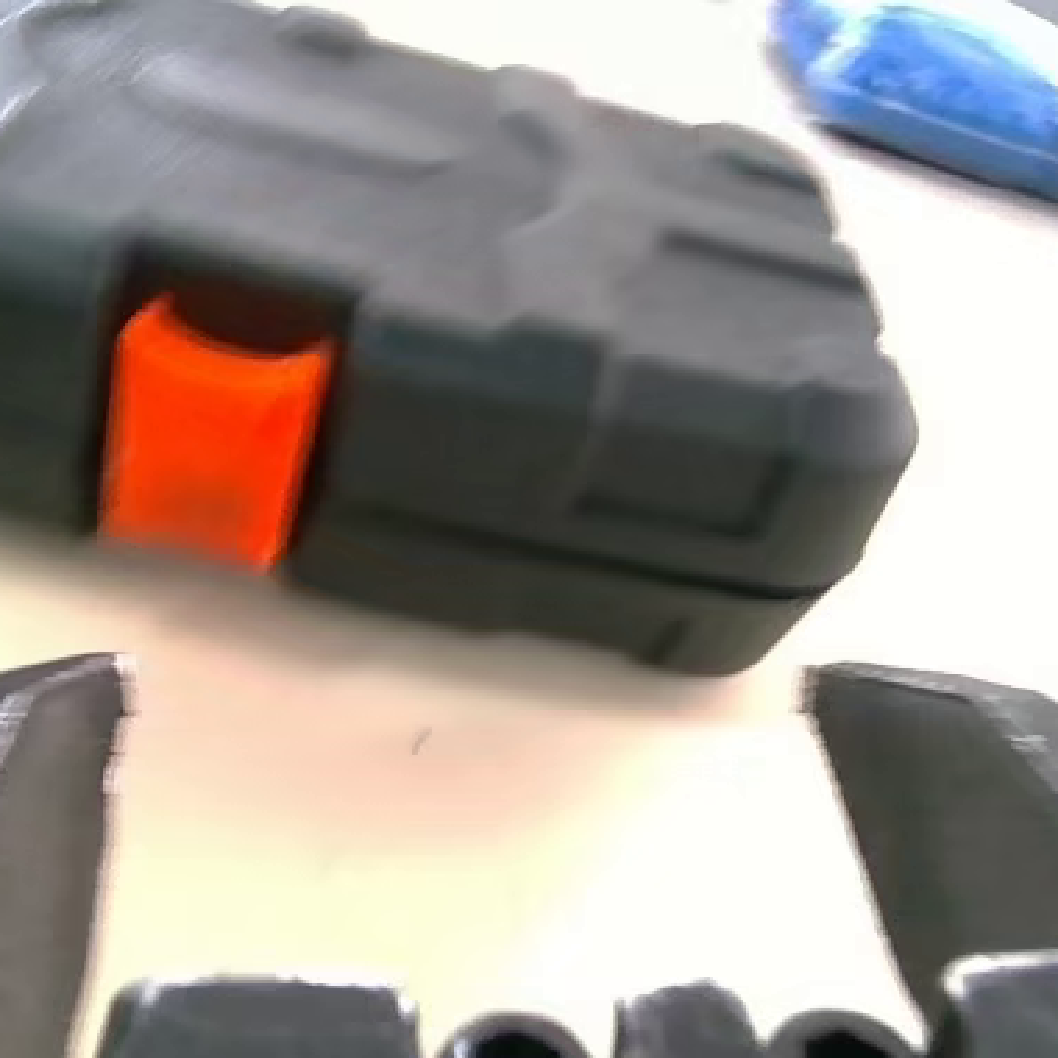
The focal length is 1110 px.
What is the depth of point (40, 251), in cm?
15.0
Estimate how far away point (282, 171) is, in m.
0.180
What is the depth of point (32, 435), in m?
0.166
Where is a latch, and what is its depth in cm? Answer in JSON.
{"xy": [210, 430], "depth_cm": 15.7}
